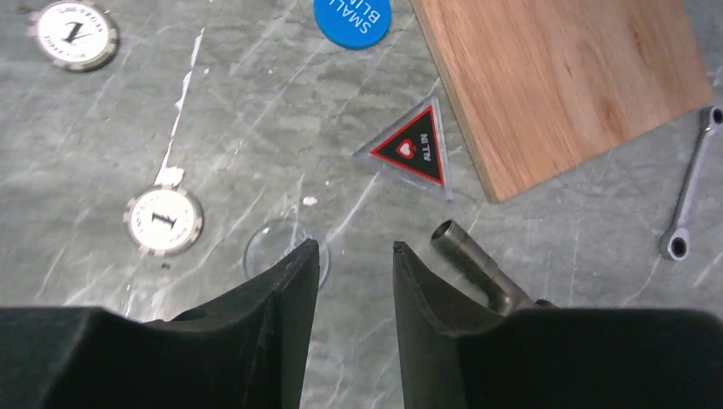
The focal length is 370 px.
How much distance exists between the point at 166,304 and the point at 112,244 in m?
0.043

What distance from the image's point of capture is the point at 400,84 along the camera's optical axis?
0.804 feet

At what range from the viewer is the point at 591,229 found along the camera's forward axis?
0.916 feet

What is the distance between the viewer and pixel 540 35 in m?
0.259

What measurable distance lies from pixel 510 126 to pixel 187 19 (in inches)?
8.36

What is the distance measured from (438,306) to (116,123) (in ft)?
0.681

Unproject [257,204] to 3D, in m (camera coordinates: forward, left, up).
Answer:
(0.220, 0.065, -0.001)

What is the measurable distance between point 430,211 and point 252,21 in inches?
6.41

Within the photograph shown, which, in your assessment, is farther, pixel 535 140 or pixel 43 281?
pixel 535 140

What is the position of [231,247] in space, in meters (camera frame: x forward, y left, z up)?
(0.215, 0.080, -0.026)

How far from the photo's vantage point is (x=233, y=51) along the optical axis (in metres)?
0.220

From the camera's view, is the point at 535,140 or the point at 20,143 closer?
the point at 20,143

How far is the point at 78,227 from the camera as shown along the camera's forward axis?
19.6 cm

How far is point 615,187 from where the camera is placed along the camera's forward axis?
28.7cm

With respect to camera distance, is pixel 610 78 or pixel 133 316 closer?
pixel 133 316

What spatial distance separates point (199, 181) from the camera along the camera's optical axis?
212mm

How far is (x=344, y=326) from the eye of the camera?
0.229 metres

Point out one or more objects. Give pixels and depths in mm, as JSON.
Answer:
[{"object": "brown wooden board", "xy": [555, 77], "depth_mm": 261}]
